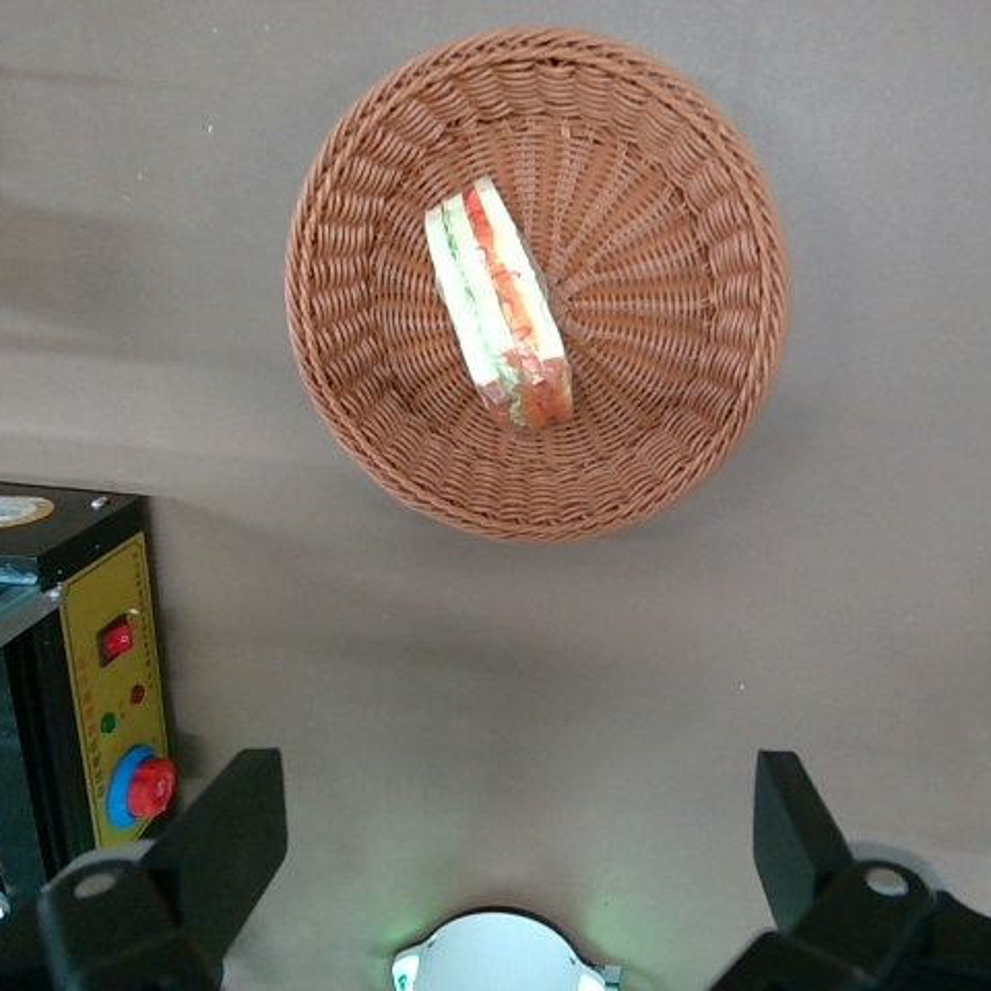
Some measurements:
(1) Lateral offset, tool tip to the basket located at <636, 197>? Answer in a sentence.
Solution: Seen from the wrist camera, the basket located at <636, 197> is offset from the fingertips by 4.5cm right.
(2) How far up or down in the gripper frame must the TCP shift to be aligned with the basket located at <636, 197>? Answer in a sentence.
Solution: Seen from the wrist camera, the basket located at <636, 197> sits off the gripper axis vertically, at 18.5cm up.
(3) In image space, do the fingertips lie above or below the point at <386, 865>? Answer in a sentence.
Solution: In the photo, the fingertips are above the point at <386, 865>.
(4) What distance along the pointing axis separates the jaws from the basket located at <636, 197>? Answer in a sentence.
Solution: Projected onto the approach axis, the distance from the fingertips to the basket located at <636, 197> comes to 36.2cm.
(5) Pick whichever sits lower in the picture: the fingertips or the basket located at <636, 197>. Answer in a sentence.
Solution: The fingertips are lower in the picture.
